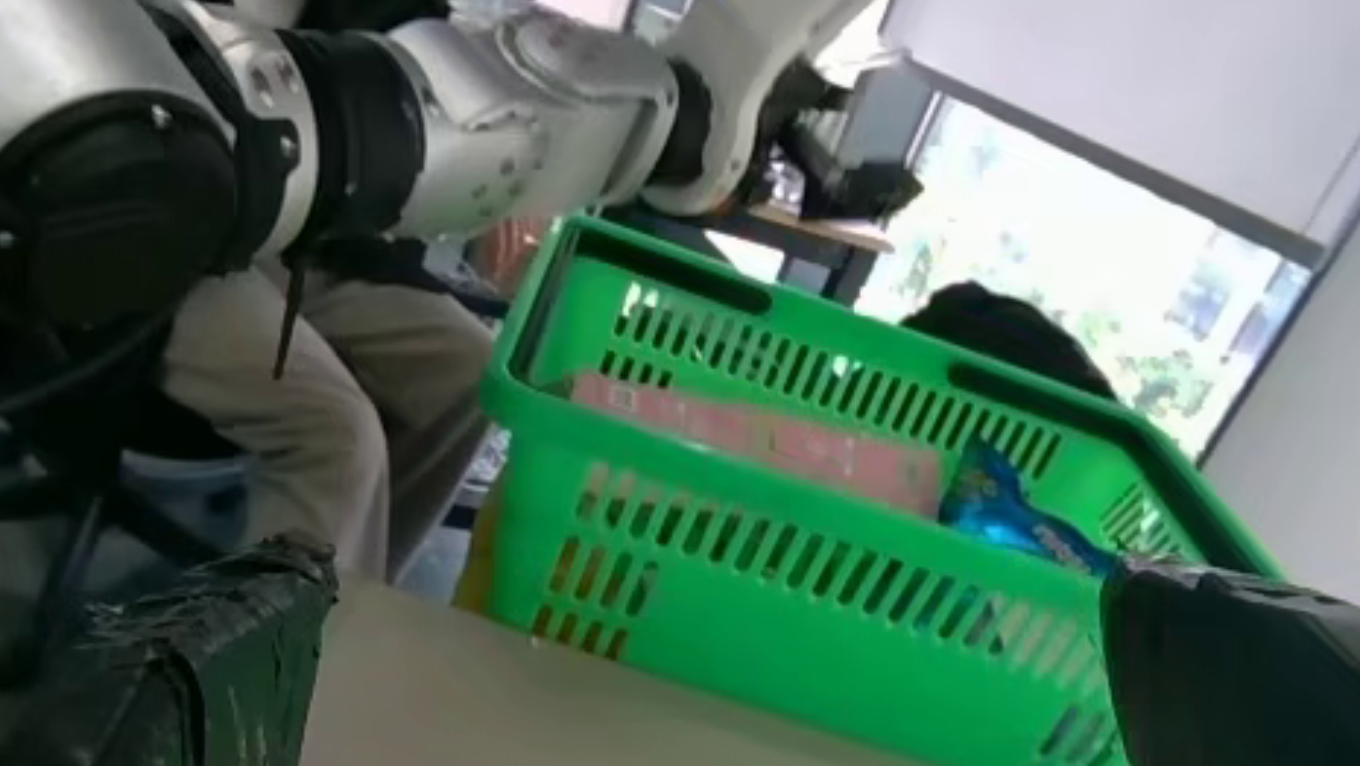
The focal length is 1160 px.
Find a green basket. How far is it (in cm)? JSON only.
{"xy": [747, 583], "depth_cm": 45.2}
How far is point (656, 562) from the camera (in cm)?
45.4
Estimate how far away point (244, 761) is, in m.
0.08
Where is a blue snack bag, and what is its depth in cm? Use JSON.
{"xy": [990, 510], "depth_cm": 61.2}
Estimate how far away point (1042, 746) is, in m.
0.47
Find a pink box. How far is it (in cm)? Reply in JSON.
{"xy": [896, 475], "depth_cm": 66.7}
